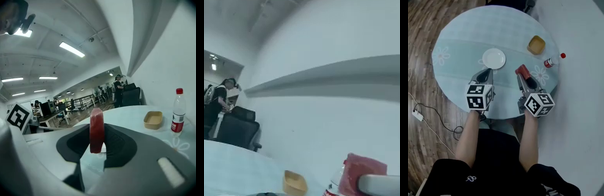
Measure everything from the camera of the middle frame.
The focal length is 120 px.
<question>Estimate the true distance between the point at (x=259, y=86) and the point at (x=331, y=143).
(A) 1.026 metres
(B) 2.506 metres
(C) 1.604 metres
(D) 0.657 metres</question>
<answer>C</answer>
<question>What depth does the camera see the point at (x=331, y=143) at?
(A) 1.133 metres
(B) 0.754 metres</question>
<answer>B</answer>
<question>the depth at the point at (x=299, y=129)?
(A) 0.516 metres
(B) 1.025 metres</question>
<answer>B</answer>
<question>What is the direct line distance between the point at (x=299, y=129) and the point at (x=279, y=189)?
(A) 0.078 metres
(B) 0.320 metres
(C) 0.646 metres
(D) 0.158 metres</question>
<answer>C</answer>
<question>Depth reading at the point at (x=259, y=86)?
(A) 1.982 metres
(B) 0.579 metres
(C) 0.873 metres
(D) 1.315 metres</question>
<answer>A</answer>
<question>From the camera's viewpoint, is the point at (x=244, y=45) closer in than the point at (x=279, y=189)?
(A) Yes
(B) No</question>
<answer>B</answer>
